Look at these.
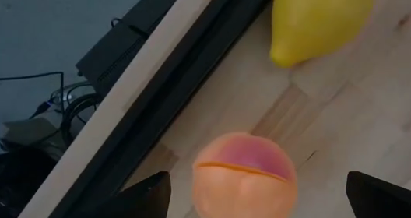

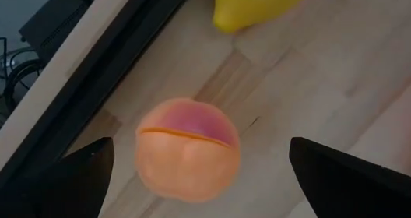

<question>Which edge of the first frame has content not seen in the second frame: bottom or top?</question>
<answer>Top</answer>
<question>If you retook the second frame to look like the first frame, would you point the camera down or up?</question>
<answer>Up</answer>
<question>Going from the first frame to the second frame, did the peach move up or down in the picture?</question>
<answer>Up</answer>
